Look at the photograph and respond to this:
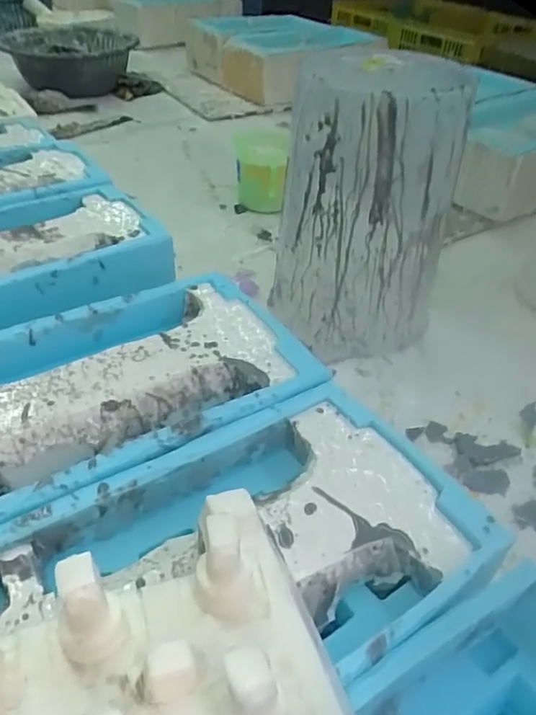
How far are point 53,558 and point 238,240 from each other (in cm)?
55.4

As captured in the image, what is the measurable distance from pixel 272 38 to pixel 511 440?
1.115 meters

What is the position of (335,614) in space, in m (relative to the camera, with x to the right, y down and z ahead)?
(0.037, 0.141, 0.303)

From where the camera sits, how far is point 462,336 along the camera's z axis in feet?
2.456

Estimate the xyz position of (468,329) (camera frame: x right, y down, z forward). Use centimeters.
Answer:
(27.1, -3.7, 74.5)

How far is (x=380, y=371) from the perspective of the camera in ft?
1.905

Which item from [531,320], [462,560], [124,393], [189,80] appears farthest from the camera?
[189,80]

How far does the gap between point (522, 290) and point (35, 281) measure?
0.589 meters

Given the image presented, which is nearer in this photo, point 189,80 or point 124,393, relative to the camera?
point 124,393

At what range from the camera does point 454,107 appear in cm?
45.8

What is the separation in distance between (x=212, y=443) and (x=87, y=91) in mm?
1179

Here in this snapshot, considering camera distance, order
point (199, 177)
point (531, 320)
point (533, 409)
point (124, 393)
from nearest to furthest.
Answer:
point (124, 393)
point (533, 409)
point (531, 320)
point (199, 177)

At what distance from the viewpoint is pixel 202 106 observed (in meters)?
1.203

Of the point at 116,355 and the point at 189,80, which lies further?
the point at 189,80

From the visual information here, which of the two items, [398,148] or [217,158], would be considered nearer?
[398,148]

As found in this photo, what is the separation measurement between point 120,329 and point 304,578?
0.261 meters

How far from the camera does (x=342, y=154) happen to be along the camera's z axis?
1.569ft

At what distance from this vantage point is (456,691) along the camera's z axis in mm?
270

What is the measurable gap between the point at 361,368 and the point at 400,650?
1.157 feet

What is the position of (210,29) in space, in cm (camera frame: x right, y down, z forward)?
(-14.2, -81.0, 136.3)

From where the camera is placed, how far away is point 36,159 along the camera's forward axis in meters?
0.707

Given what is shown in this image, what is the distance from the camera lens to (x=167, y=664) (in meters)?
0.212

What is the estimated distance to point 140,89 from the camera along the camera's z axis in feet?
4.173
